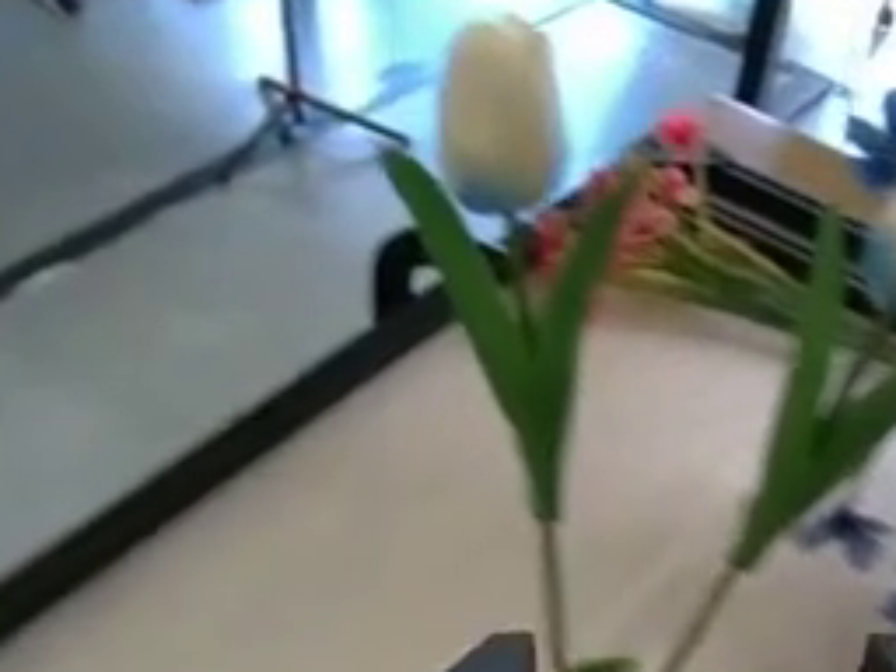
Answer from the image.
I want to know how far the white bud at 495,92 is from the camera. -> 10.5 inches.
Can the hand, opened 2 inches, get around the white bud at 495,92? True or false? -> True.
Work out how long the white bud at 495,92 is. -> 1.8 inches.
